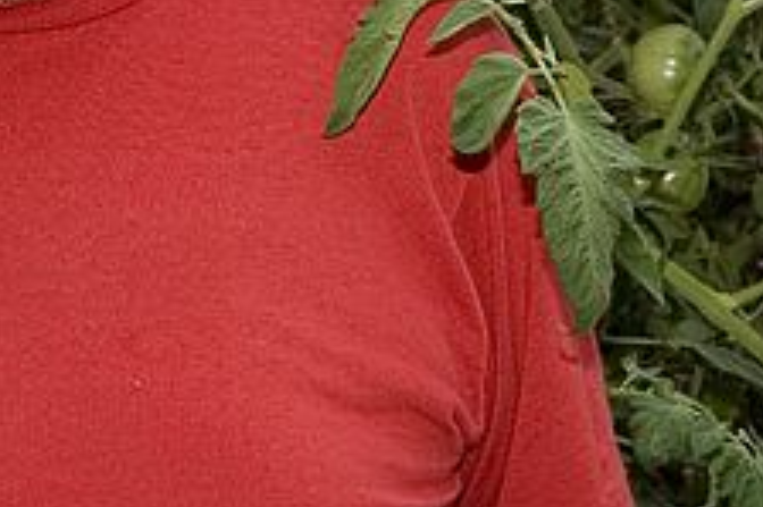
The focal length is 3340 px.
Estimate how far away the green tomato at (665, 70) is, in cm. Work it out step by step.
Edges: (692, 28), (645, 110)
Physical span ≈ 5.6 cm
Span in pixels = √((692 − 645)² + (110 − 28)²) = 95 px
Depth = focal length × physical span ÷ span in pixels = 3340 × 5.6 ÷ 95 = 196.9 cm
